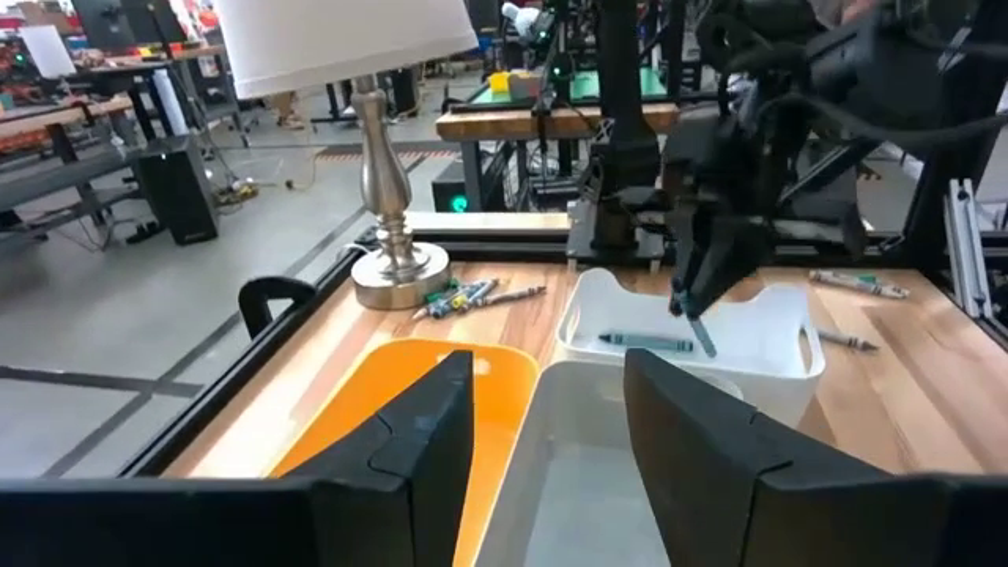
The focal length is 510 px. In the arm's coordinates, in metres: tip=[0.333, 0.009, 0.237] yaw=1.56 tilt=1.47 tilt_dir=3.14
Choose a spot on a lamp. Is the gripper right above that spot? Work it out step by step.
Lamp: at (303, 41)
Going straight down, the gripper lands: below the image
Error right in the image ≈ -0.180 m
Error up in the image ≈ 0.391 m
Image right, in the arm's axes = (cos(yaw), sin(yaw)) = (cos(1.56), sin(1.56)) = (0.011, 1.000)
Image up, in the arm's axes = (-sin(yaw), cos(yaw)) = (-1.000, 0.011)
Move = error right × image right + error up × image up = -0.180 × (0.011, 1.000) + 0.391 × (-1.000, 0.011) = (-0.393, -0.176) m
Goal = tip + move = (0.333, 0.009) + (-0.393, -0.176) = (-0.060, -0.167) m
Distance to move = √((-0.393)² + (-0.176)²) = 0.431 m
Lined up (within 0.02 m)? 0.431 ≥ 0.02, so no
